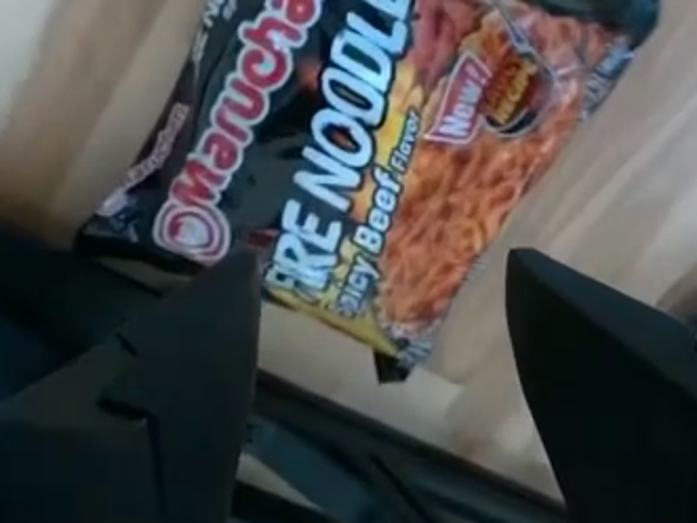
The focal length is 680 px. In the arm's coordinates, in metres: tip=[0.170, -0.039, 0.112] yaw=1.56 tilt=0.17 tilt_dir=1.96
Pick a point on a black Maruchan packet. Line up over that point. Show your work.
Black Maruchan packet: pixel (394, 79)
Where the gripper would land: (315, 158)
Error right in the picture ≈ 0.021 m
Error up in the picture ≈ 0.020 m
Picture right, in the arm's axes = (cos(yaw), sin(yaw)) = (cos(1.56), sin(1.56)) = (0.011, 1.000)
Picture up, in the arm's axes = (-sin(yaw), cos(yaw)) = (-1.000, 0.011)
Move = error right × picture right + error up × picture up = 0.021 × (0.011, 1.000) + 0.020 × (-1.000, 0.011) = (-0.020, 0.021) m
Target = tip + move = (0.170, -0.039) + (-0.020, 0.021) = (0.150, -0.018) m
Length of the move = √((-0.020)² + 0.021²) = 0.029 m
Lined up already (within 0.02 m)? 0.029 ≥ 0.02, so no
